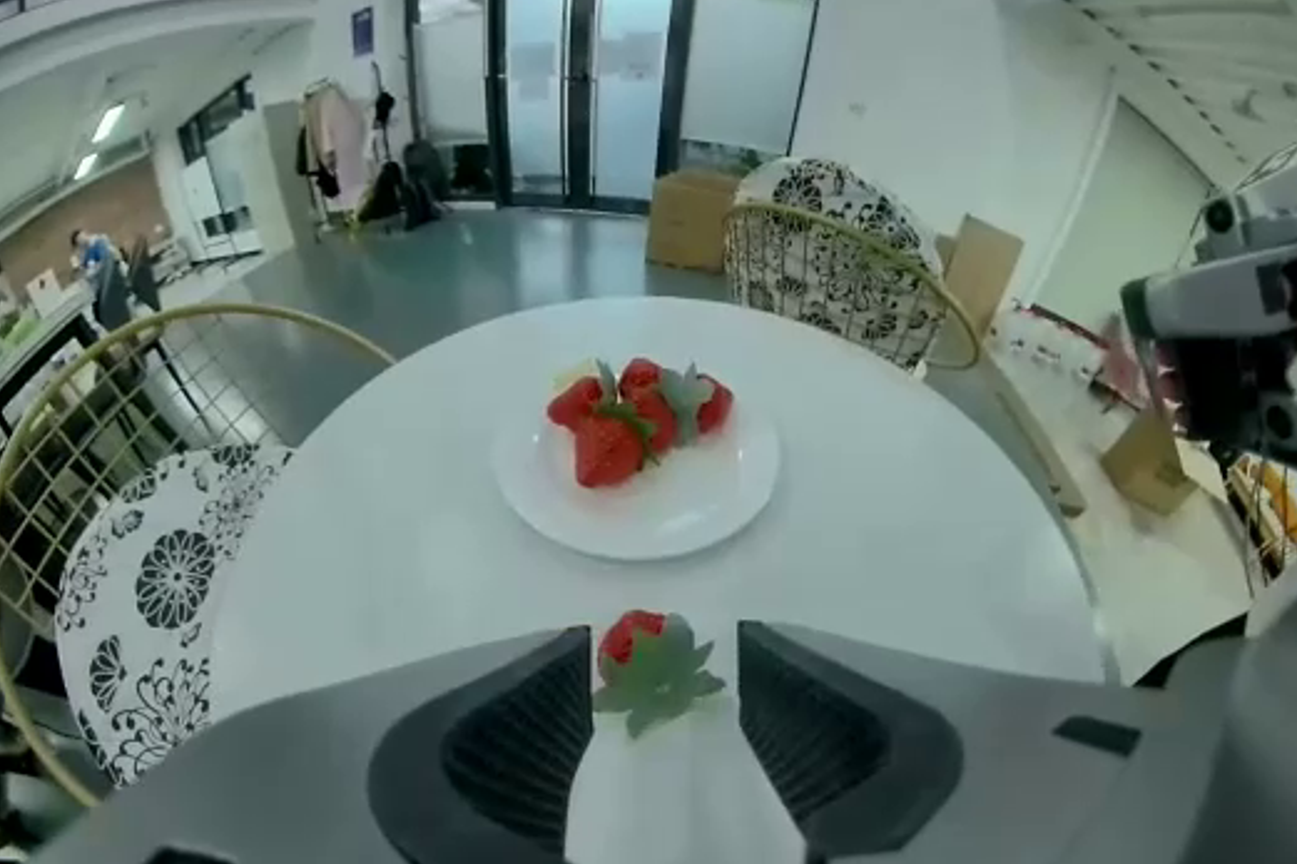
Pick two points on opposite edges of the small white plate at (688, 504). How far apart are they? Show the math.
Physical span ~ 14.1 cm
Edges: (500, 490), (778, 469)
Apparent span = sqrt((778 - 500)**2 + (490 - 469)**2) = 279 px
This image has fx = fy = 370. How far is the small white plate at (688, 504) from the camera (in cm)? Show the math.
Distance = focal length * physical span / apparent span = 370 * 14.1 / 279 = 18.7 cm
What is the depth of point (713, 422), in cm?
21.0
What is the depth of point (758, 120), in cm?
236.3
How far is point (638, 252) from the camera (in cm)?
246.5
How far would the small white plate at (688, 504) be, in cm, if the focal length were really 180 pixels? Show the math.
Distance = focal length * physical span / apparent span = 180 * 14.1 / 279 = 9.1 cm
